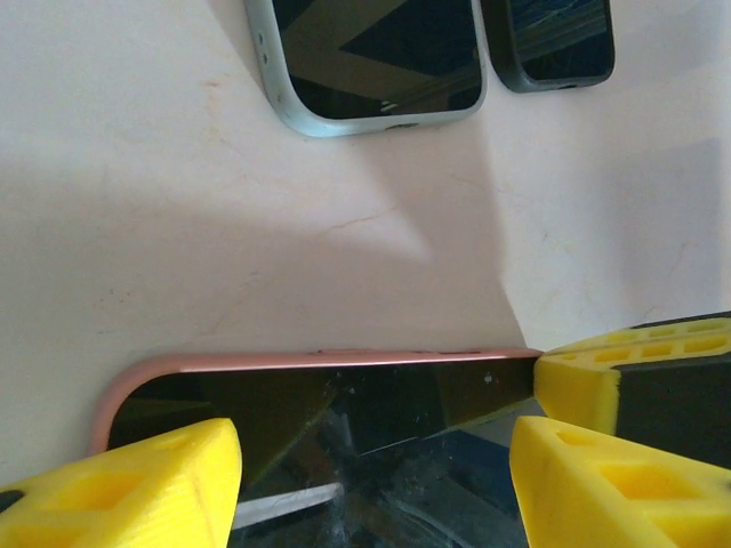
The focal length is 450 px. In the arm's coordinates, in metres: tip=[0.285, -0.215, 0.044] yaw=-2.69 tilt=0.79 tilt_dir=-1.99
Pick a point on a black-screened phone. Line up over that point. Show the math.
Black-screened phone: at (377, 411)
Where the gripper would land: (314, 414)
Offset right in the picture ≈ 0.022 m
Offset up in the picture ≈ -0.004 m
Picture right, in the arm's axes = (cos(yaw), sin(yaw)) = (cos(-2.69), sin(-2.69)) = (-0.900, -0.436)
Picture up, in the arm's axes = (-sin(yaw), cos(yaw)) = (0.436, -0.900)
Move = offset right · picture right + offset up · picture up = 0.022 · (-0.900, -0.436) + (-0.004) · (0.436, -0.900) = (-0.022, -0.006) m
Target = tip + move = (0.285, -0.215) + (-0.022, -0.006) = (0.263, -0.221) m
Distance to move = √((-0.022)² + (-0.006)²) = 0.023 m
Already lined up (within 0.02 m)? 0.023 ≥ 0.02, so no
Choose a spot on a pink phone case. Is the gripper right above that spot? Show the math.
Pink phone case: at (320, 361)
Where the gripper would land: (314, 414)
Offset right in the picture ≈ 0.003 m
Offset up in the picture ≈ 0.013 m
Picture right, in the arm's axes = (cos(yaw), sin(yaw)) = (cos(-2.69), sin(-2.69)) = (-0.900, -0.436)
Picture up, in the arm's axes = (-sin(yaw), cos(yaw)) = (0.436, -0.900)
Move = offset right · picture right + offset up · picture up = 0.003 · (-0.900, -0.436) + 0.013 · (0.436, -0.900) = (0.003, -0.013) m
Target = tip + move = (0.285, -0.215) + (0.003, -0.013) = (0.288, -0.228) m
Distance to move = √(0.003² + (-0.013)²) = 0.013 m
Lined up (within 0.02 m)? 0.013 < 0.02, so yes
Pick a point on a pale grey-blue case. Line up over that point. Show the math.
Pale grey-blue case: at (377, 57)
Where the gripper would land: (314, 414)
Offset right in the picture ≈ 0.016 m
Offset up in the picture ≈ 0.093 m
Picture right, in the arm's axes = (cos(yaw), sin(yaw)) = (cos(-2.69), sin(-2.69)) = (-0.900, -0.436)
Picture up, in the arm's axes = (-sin(yaw), cos(yaw)) = (0.436, -0.900)
Move = offset right · picture right + offset up · picture up = 0.016 · (-0.900, -0.436) + 0.093 · (0.436, -0.900) = (0.026, -0.091) m
Target = tip + move = (0.285, -0.215) + (0.026, -0.091) = (0.311, -0.306) m
Distance to move = √(0.026² + (-0.091)²) = 0.095 m
Already lined up (within 0.02 m)? 0.095 ≥ 0.02, so no
